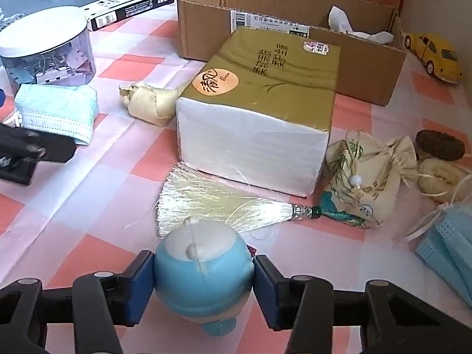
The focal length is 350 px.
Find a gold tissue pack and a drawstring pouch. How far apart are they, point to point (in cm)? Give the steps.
Gold tissue pack: at (259, 112), depth: about 20.2 cm
Drawstring pouch: at (365, 177), depth: about 20.9 cm
Gap across the image: about 8.1 cm
Depth gap = 20.9 - 20.2 = 0.7 cm
Distance = sqrt(gap across the image^2 + depth gap^2) = sqrt(8.1^2 + 0.7^2) = 8.1 cm
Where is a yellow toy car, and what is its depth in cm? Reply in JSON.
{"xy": [433, 52], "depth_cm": 36.4}
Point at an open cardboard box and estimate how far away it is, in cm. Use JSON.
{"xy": [364, 64], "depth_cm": 28.8}
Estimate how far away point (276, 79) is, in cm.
22.5
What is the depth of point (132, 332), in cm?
17.1
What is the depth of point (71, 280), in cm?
19.1
